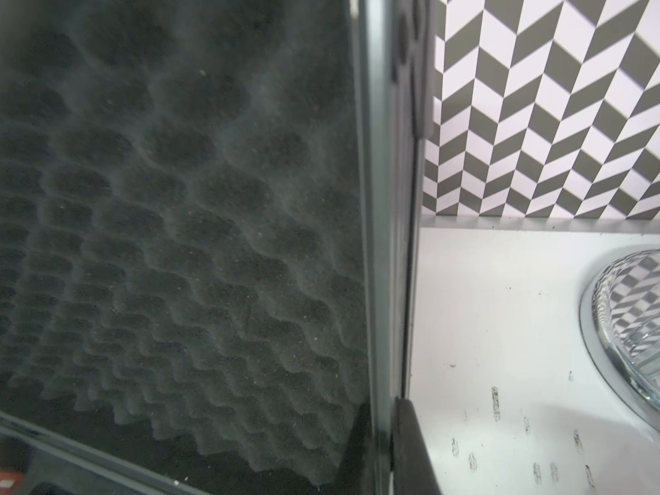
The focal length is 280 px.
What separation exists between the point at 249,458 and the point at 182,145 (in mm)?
131

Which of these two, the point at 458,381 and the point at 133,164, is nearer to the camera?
the point at 133,164

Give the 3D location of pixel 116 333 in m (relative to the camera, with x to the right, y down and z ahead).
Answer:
(-0.083, 0.032, 0.117)

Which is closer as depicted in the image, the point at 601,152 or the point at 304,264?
the point at 304,264

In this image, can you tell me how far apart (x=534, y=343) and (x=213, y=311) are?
0.238 m

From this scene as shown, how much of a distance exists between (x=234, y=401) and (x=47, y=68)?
11.0 cm

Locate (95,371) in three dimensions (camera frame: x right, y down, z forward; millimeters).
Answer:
(-104, 52, 135)

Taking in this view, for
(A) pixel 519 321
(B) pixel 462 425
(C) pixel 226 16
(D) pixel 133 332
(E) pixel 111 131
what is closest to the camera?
(C) pixel 226 16

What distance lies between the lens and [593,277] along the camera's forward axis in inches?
8.97

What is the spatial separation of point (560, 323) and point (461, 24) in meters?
0.233

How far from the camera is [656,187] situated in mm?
237

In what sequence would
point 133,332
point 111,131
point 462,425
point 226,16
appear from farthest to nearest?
point 462,425 > point 133,332 > point 111,131 > point 226,16

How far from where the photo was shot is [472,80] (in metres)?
0.221

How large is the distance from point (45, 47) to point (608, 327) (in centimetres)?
31.3

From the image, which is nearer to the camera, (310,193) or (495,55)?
(310,193)

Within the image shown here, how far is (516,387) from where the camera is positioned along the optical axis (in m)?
0.193

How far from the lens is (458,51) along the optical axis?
21.0cm

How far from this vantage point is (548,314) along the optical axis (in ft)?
0.719

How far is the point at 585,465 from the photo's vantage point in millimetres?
160

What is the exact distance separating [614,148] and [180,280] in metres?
0.343

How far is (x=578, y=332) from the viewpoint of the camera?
206 millimetres

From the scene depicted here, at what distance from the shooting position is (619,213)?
0.260 metres

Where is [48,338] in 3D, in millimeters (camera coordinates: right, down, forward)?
(-118, 36, 129)
